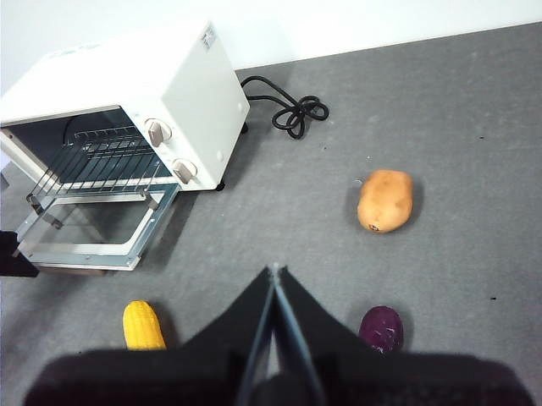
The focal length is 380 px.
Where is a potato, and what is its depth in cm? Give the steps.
Position in the image: (384, 207)
Edges: (381, 233), (390, 170)
Span in the image = √((390 - 381)² + (233 - 170)²) = 64 px
Actual span ≈ 8.3 cm
Distance from the camera = focal length × actual span / span in the image = 380 × 8.3 / 64 = 49.3 cm
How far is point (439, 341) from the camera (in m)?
0.390
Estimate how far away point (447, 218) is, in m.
0.477
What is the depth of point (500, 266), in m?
0.419
